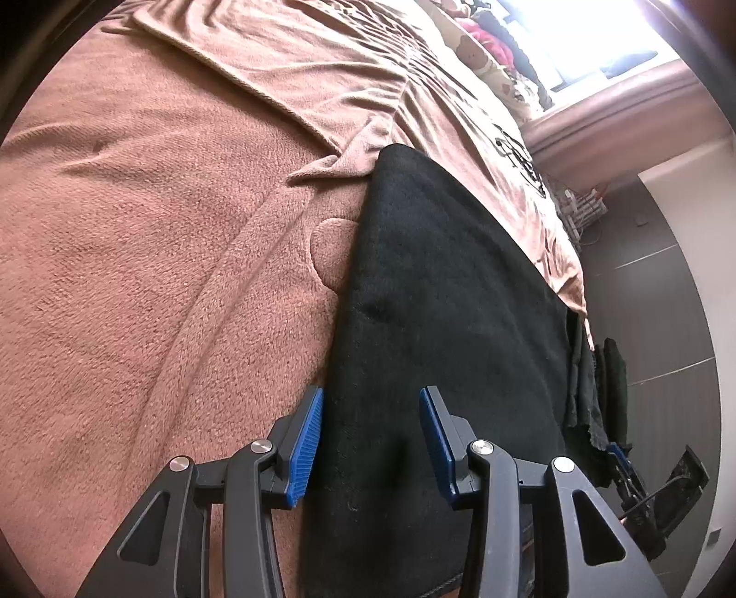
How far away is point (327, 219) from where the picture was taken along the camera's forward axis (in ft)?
0.49

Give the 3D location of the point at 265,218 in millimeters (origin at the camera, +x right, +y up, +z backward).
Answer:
(-48, 46, -118)

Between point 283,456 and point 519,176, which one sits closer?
point 283,456

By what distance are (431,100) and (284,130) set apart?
0.30 meters

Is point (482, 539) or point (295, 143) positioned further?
point (295, 143)

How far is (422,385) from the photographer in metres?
0.14

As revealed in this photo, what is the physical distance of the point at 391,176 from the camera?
17.2 cm

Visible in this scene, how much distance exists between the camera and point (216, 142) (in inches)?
4.50

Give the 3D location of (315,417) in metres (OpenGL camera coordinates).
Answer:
(-0.020, -0.036, -0.098)

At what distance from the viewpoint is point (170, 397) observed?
74 millimetres

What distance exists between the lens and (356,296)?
0.426ft

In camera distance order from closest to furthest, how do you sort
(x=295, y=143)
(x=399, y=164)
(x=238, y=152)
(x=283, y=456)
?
(x=283, y=456)
(x=238, y=152)
(x=295, y=143)
(x=399, y=164)

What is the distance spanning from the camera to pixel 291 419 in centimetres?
9.1

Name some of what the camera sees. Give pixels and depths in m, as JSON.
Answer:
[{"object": "pants", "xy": [451, 299], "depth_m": 0.173}, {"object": "brown fleece blanket", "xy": [138, 230], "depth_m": 0.083}]

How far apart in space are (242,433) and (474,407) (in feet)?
0.43

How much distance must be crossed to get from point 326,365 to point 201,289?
64 mm

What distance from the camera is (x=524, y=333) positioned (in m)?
0.22

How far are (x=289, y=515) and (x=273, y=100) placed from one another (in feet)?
0.76
